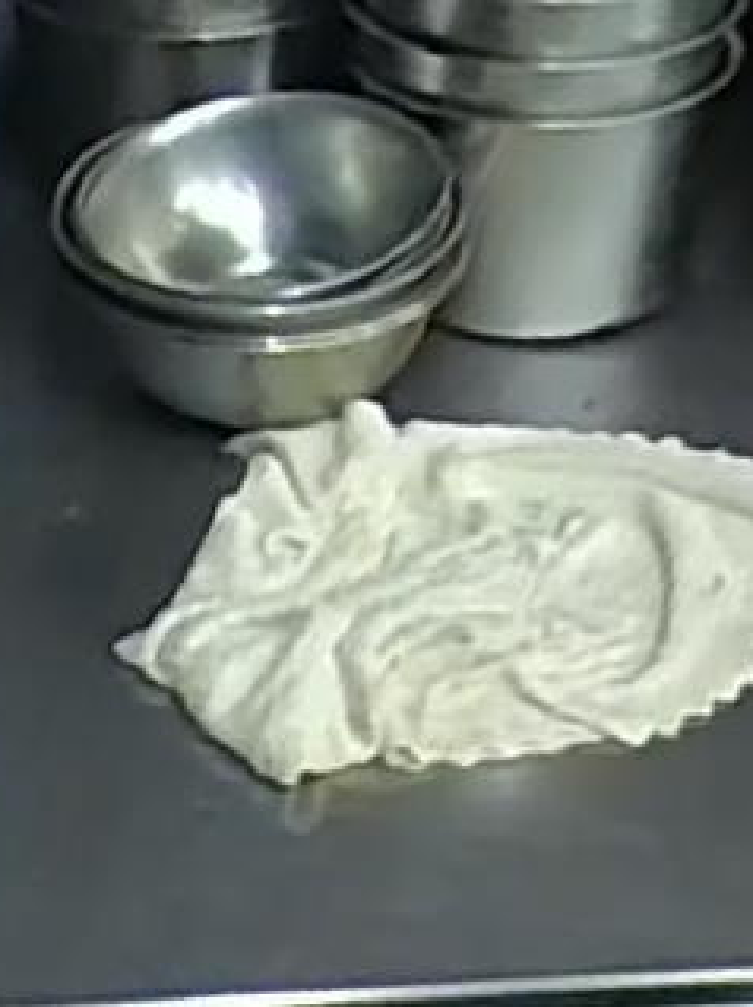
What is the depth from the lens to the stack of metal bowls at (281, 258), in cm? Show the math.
Edges: (52, 237), (465, 237)
Real span across the view ≈ 17.8 cm
Span in the image = 465 − 52 = 413 px
Focal length ≈ 1880 px
Depth = focal length × real span / span in the image = 1880 × 17.8 / 413 = 81.0 cm
